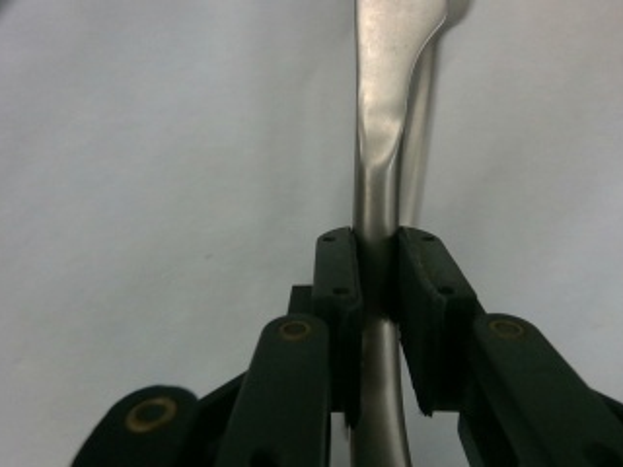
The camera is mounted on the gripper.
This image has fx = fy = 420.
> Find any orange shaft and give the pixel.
I can't find the orange shaft in this picture.
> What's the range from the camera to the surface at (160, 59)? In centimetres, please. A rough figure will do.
approx. 12 centimeters
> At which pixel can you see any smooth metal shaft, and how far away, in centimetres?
(376, 185), 9 centimeters
